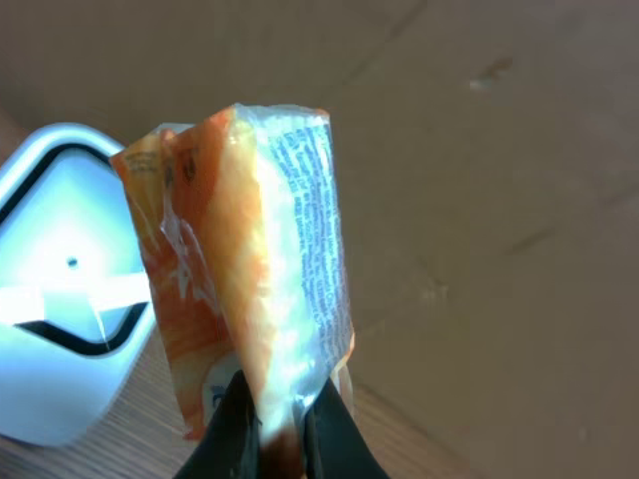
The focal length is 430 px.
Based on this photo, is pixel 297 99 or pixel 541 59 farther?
pixel 297 99

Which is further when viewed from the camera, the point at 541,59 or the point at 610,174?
the point at 610,174

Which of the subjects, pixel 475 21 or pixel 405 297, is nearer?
pixel 475 21

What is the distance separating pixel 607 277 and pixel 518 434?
0.190 meters

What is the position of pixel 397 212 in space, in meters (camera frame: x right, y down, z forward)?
(0.047, -0.017, 0.269)

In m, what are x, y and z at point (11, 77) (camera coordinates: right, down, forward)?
(-0.203, -0.106, 0.270)

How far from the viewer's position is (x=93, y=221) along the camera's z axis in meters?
0.188

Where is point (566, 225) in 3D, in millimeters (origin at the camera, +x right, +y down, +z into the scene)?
(139, -8, 250)

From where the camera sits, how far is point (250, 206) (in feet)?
0.227

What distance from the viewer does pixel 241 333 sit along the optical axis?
73 millimetres

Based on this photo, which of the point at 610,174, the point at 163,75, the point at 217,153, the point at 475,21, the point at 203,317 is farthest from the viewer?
the point at 163,75

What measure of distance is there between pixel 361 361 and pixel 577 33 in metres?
0.273

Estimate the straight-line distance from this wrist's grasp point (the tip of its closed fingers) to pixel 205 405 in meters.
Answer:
0.021

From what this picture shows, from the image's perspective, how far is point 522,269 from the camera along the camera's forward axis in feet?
0.902

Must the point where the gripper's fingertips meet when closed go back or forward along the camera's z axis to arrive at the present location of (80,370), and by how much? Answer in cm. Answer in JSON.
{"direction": "forward", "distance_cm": 7.5}

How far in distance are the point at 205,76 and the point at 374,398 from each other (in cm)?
28.4

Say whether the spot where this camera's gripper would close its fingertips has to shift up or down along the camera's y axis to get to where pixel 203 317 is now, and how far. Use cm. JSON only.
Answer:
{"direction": "up", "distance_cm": 1.8}

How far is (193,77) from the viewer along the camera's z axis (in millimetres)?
244

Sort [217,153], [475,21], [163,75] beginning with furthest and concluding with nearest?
[163,75]
[475,21]
[217,153]

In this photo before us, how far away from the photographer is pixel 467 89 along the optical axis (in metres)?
0.215

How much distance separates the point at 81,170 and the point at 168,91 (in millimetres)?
87

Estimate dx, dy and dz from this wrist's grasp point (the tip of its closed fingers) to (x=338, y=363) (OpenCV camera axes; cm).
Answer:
(0.9, -0.8, -0.4)

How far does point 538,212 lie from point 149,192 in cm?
22.4

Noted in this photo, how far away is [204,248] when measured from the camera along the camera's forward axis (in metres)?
0.075

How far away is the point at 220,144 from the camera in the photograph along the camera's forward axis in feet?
0.225

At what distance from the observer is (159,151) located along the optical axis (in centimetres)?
8.5

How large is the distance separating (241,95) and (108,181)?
3.58 inches
